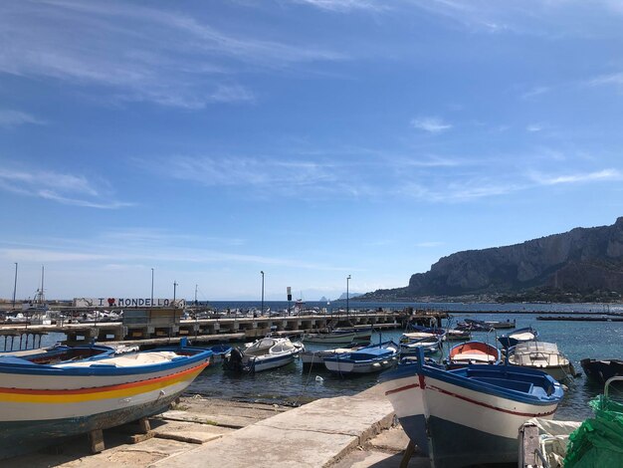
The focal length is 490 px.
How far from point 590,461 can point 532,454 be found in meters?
1.45

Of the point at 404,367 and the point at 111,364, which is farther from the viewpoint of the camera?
the point at 111,364

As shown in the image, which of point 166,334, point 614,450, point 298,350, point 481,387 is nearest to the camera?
point 614,450

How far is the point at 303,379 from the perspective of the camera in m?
25.4

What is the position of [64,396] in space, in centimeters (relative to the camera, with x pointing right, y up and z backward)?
(-430, -283, -853)

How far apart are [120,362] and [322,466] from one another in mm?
5283

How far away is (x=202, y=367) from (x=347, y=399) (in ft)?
13.0

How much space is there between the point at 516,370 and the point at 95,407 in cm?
860

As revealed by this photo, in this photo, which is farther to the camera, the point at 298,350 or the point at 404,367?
the point at 298,350

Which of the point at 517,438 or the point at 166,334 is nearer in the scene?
the point at 517,438

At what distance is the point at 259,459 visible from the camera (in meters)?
7.77

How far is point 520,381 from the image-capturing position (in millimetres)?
9969

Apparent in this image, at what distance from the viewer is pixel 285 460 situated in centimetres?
771

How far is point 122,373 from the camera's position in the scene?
956 centimetres

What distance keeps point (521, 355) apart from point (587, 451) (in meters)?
22.2

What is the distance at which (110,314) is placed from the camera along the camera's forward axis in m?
71.9

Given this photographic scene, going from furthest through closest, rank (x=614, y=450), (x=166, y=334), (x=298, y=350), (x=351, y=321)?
(x=351, y=321) > (x=166, y=334) > (x=298, y=350) > (x=614, y=450)

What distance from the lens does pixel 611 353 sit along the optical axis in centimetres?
4284

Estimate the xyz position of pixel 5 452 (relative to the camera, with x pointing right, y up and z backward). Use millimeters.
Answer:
(-5359, -3825, -8602)

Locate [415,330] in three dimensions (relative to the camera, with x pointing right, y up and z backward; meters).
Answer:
(13.29, -12.28, -62.78)

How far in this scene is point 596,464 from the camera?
13.0 feet

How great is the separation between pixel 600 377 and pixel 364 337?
26782 mm

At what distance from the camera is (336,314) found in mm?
67875
